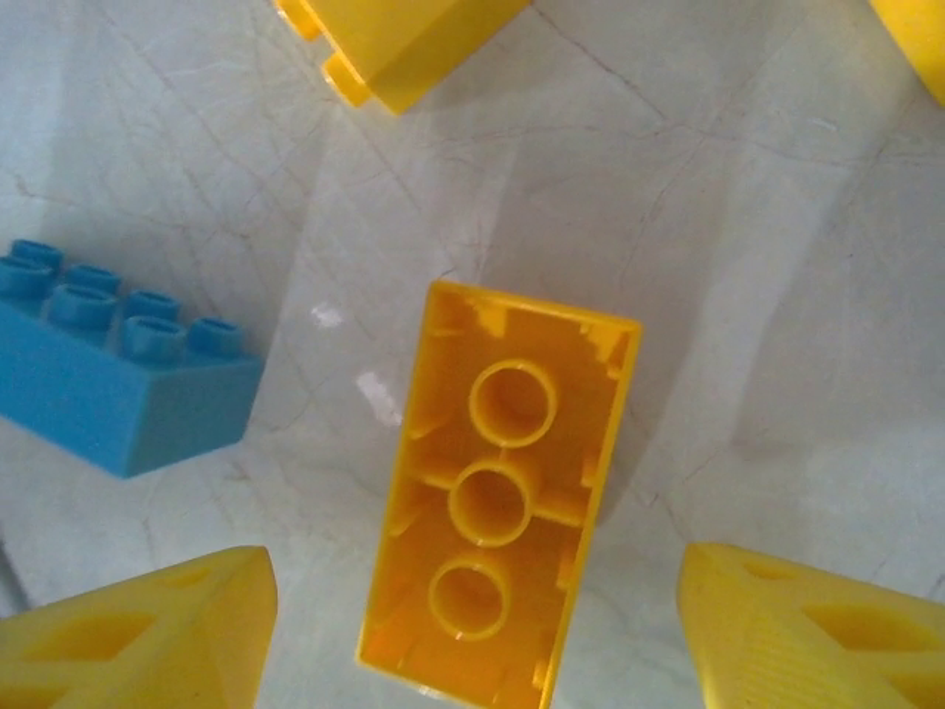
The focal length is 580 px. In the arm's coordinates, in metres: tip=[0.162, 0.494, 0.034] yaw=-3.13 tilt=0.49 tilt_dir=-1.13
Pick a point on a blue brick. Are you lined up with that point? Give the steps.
Blue brick: at (111, 371)
Going straight down, the gripper lands at: (475, 574)
Error right in the picture ≈ -0.057 m
Error up in the picture ≈ 0.033 m
Picture right, in the arm's axes = (cos(yaw), sin(yaw)) = (cos(-3.13), sin(-3.13)) = (-1.000, -0.012)
Picture up, in the arm's axes = (-sin(yaw), cos(yaw)) = (0.012, -1.000)
Move = error right · picture right + error up · picture up = -0.057 · (-1.000, -0.012) + 0.033 · (0.012, -1.000) = (0.057, -0.032) m
New position = tip + move = (0.162, 0.494) + (0.057, -0.032) = (0.219, 0.462) m
Length of the move = √(0.057² + (-0.032)²) = 0.065 m
Lined up (within 0.02 m)? 0.065 ≥ 0.02, so no
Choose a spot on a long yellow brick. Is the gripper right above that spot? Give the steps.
Long yellow brick: at (495, 510)
Going straight down, the gripper lands at: (475, 574)
Error right in the picture ≈ 0.003 m
Error up in the picture ≈ 0.009 m
Picture right, in the arm's axes = (cos(yaw), sin(yaw)) = (cos(-3.13), sin(-3.13)) = (-1.000, -0.012)
Picture up, in the arm's axes = (-sin(yaw), cos(yaw)) = (0.012, -1.000)
Move = error right · picture right + error up · picture up = 0.003 · (-1.000, -0.012) + 0.009 · (0.012, -1.000) = (-0.003, -0.009) m
New position = tip + move = (0.162, 0.494) + (-0.003, -0.009) = (0.159, 0.485) m
Length of the move = √((-0.003)² + (-0.009)²) = 0.009 m
Lined up (within 0.02 m)? 0.009 < 0.02, so yes
